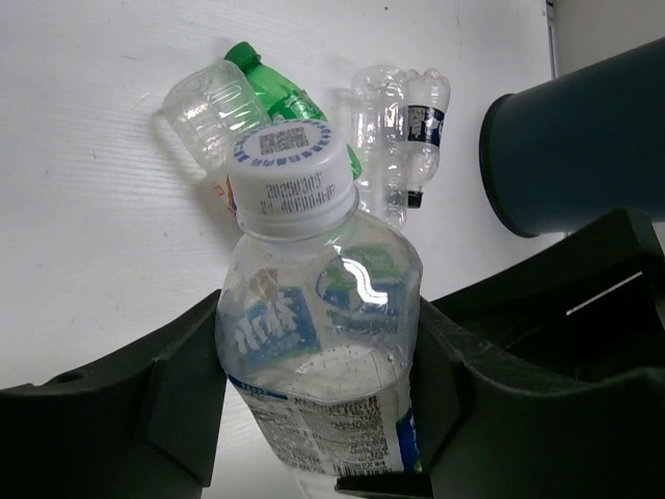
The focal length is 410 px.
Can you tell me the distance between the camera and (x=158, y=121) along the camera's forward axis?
34.0 centimetres

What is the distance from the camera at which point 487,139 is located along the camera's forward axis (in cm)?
58.9

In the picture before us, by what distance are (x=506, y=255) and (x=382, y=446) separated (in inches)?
21.73

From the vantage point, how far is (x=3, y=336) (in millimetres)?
276

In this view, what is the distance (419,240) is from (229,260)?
0.816 feet

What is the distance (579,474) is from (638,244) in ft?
0.360

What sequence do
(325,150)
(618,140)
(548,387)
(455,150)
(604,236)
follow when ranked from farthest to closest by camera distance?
(455,150) > (618,140) > (604,236) > (325,150) > (548,387)

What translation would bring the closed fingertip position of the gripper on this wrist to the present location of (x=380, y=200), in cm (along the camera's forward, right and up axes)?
(32.1, 5.8, 8.0)

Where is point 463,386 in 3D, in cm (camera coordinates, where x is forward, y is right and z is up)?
(7.7, 2.5, -2.5)

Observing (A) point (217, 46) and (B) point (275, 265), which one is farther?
(A) point (217, 46)

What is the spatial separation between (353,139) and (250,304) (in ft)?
1.235

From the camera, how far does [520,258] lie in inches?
25.38

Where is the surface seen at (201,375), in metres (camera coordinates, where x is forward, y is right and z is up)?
(0.109, -0.036, -0.032)

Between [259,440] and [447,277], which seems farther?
[447,277]

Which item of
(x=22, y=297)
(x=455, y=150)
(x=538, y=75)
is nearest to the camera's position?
(x=22, y=297)

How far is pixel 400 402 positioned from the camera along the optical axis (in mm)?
123

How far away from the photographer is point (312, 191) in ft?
0.336

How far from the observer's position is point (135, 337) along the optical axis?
323 mm

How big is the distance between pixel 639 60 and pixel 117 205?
1.845ft

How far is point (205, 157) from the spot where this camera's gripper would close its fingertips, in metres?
0.222

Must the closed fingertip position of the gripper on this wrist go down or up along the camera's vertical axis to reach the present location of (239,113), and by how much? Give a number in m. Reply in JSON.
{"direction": "up", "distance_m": 0.127}

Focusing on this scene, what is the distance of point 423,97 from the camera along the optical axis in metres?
0.452

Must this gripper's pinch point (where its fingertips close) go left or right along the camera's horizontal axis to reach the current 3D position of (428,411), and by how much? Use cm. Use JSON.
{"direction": "right", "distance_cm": 3.1}

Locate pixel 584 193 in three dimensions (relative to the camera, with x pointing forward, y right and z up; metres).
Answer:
(0.508, 0.314, 0.077)

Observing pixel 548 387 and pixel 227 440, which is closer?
pixel 548 387

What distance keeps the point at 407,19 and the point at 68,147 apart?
43.0 cm

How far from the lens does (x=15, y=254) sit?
0.925 ft
